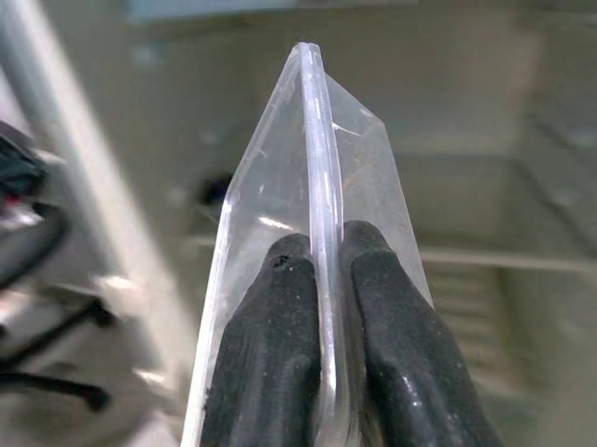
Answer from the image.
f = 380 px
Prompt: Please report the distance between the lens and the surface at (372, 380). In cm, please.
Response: about 5.8 cm

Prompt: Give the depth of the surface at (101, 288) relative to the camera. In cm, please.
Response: about 33.9 cm

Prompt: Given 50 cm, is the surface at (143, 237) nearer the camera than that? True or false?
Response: true

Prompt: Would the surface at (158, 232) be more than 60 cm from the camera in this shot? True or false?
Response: false

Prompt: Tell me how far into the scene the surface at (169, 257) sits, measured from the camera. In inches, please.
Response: about 14.9 in

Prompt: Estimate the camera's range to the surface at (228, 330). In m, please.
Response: about 0.064 m

